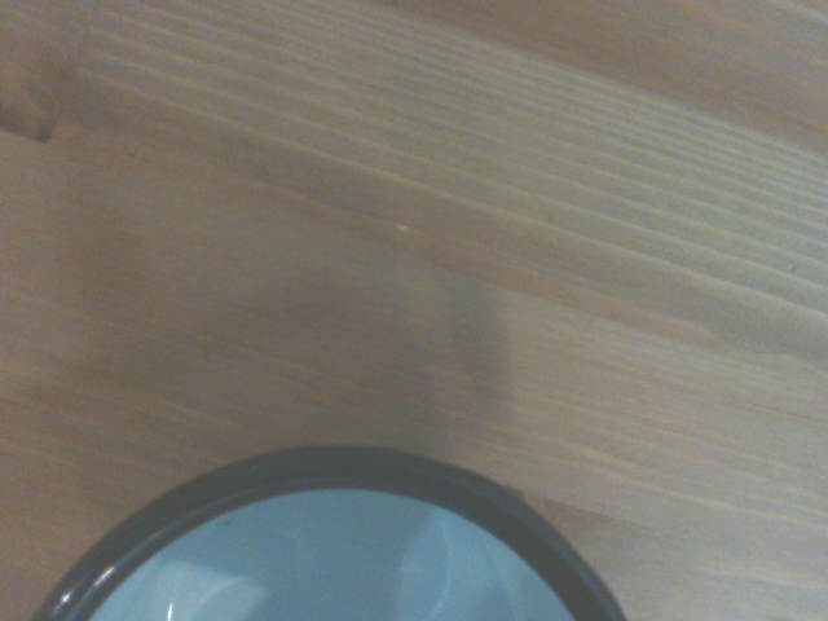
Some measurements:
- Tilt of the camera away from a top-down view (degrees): 9
